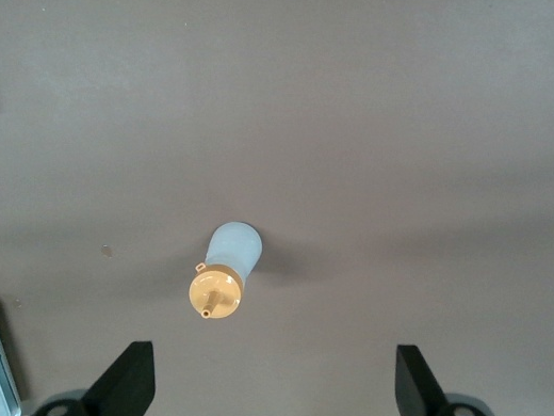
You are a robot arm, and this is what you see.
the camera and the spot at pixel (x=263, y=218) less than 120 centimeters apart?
Yes

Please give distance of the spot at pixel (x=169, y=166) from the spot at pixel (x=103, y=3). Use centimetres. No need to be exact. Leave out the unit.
22

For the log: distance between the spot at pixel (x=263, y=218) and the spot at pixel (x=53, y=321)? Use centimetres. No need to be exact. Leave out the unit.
35

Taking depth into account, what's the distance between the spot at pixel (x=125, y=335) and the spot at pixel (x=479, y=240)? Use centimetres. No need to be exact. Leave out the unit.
54

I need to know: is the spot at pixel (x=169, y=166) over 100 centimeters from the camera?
No

